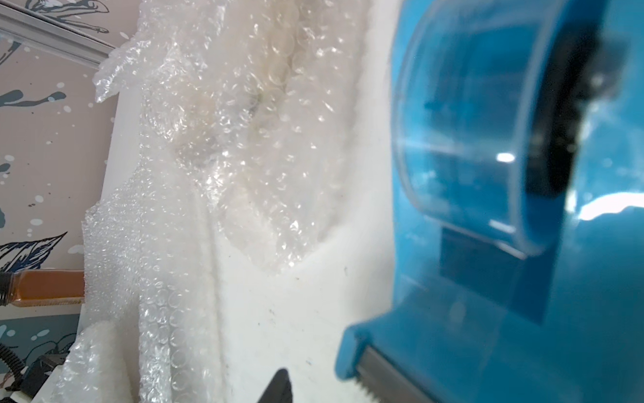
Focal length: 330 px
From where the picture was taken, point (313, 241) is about 13 cm away.
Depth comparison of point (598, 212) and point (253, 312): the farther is point (253, 312).
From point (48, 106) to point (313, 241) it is 72 cm.
